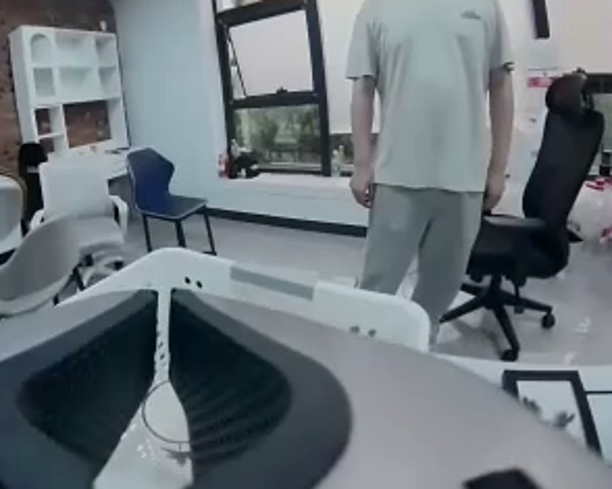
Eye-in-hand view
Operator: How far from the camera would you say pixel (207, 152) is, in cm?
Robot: 269.3 cm
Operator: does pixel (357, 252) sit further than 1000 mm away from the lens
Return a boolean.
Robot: true
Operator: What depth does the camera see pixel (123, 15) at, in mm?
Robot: 2186 mm
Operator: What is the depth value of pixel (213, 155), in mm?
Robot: 2687 mm
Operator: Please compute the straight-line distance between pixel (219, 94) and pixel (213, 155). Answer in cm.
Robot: 57.6 cm
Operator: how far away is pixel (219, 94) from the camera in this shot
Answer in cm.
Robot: 258.6 cm
